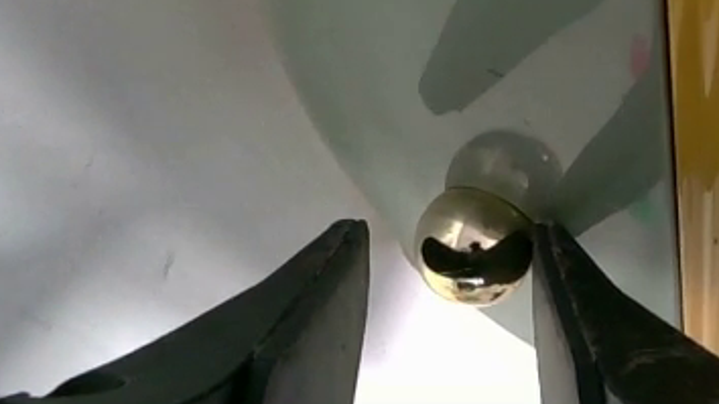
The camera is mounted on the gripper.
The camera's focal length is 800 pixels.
### From the jaws, how far left or right is the shiny gold knob at pixel 470,244, in mm? Use signs: + is right.
+4

### How far is the shiny gold knob at pixel 470,244 from me, looking through this camera, in mm?
138

